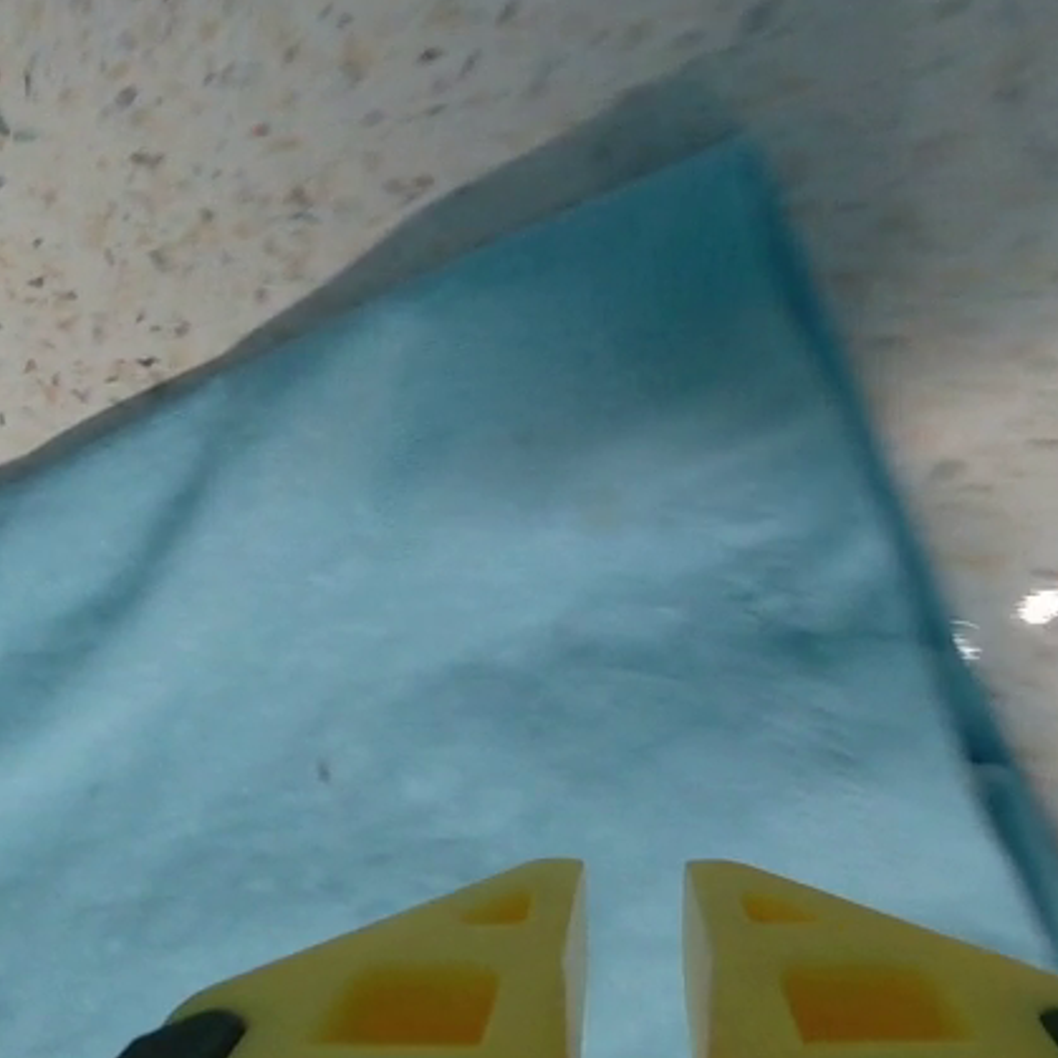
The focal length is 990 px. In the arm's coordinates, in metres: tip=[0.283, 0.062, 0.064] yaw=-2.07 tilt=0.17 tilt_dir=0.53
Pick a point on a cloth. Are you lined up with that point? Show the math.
Cloth: pixel (518, 566)
Going straight down, the gripper lands at: (686, 645)
Offset right in the image ≈ -0.024 m
Offset up in the image ≈ 0.011 m
Image right, in the arm's axes = (cos(yaw), sin(yaw)) = (cos(-2.07), sin(-2.07)) = (-0.479, -0.878)
Image up, in the arm's axes = (-sin(yaw), cos(yaw)) = (0.878, -0.479)
Move = offset right × image right + offset up × image up = -0.024 × (-0.479, -0.878) + 0.011 × (0.878, -0.479) = (0.021, 0.016) m
New position = tip + move = (0.283, 0.062) + (0.021, 0.016) = (0.304, 0.078) m
Distance to move = √(0.021² + 0.016²) = 0.026 m
Lined up (within 0.02 m)? 0.026 ≥ 0.02, so no
